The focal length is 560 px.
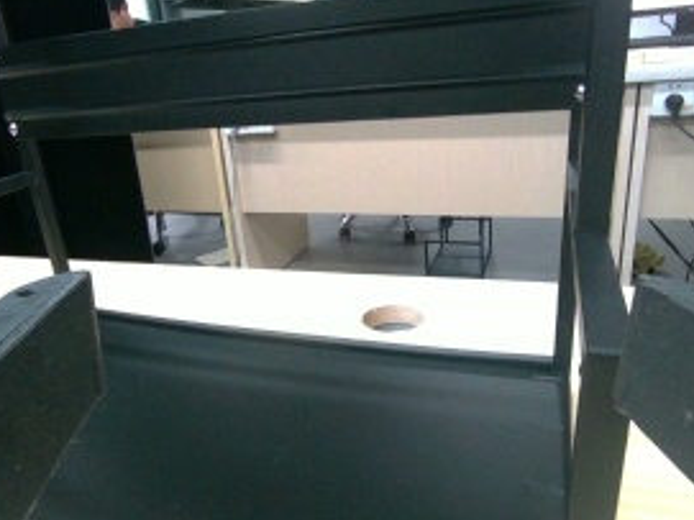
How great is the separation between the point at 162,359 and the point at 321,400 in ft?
0.34

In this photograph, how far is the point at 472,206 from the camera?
1.35 meters

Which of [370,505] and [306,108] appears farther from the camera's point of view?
[306,108]

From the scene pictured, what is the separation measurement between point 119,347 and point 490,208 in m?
1.13

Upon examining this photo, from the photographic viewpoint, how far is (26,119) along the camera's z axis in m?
0.31

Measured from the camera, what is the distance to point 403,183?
1.38m

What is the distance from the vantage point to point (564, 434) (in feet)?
0.74

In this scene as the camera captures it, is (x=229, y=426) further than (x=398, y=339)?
No

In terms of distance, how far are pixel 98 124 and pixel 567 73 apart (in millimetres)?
239

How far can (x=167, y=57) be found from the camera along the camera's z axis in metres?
0.28

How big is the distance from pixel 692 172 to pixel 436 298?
42.58 inches

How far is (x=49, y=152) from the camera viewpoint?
1377 mm

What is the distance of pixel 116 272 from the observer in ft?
1.51

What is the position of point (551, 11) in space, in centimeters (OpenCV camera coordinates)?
(7.9, -9.6, 22.0)

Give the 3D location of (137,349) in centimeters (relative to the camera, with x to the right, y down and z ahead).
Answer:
(-12.3, 5.2, 31.8)

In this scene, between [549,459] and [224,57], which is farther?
[224,57]

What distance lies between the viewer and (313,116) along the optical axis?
0.873 feet
